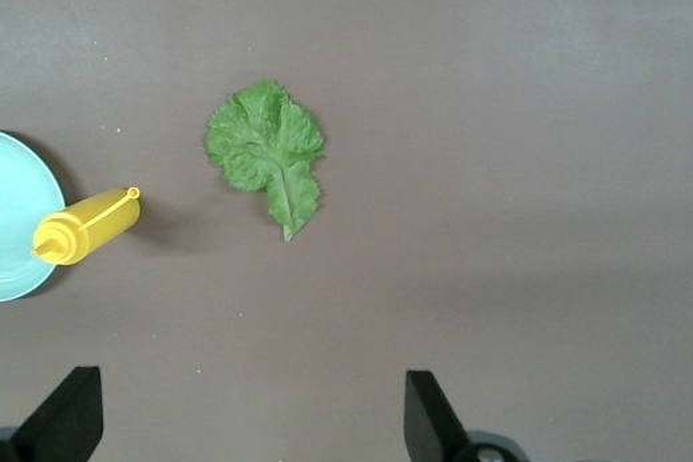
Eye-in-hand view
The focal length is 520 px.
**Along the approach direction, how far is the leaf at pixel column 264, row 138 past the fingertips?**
Around 39.7 cm to go.

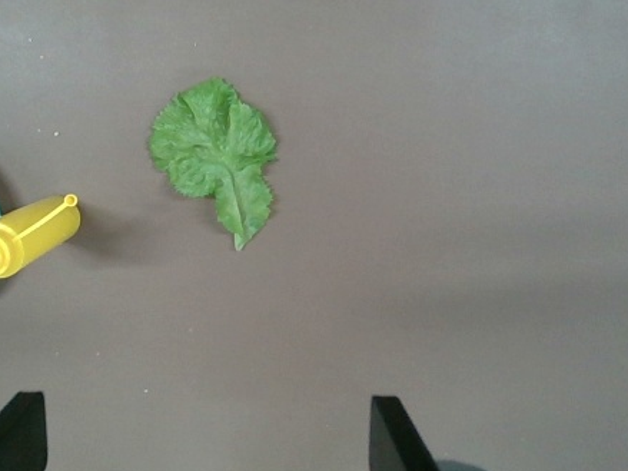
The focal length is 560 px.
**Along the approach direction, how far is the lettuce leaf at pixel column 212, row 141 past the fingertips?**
Around 39.6 cm to go.

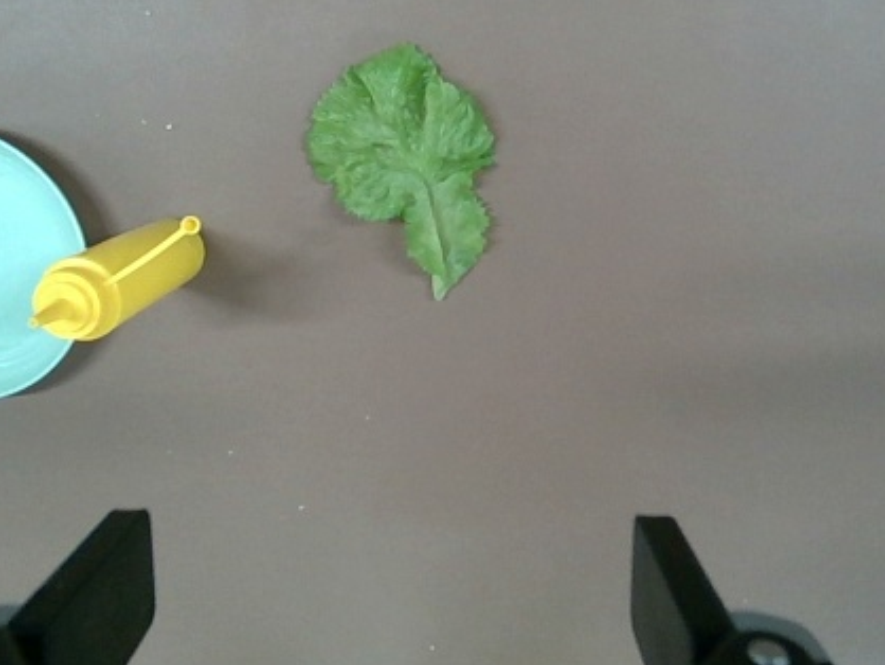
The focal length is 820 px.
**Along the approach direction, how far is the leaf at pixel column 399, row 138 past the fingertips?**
Around 39.5 cm to go.

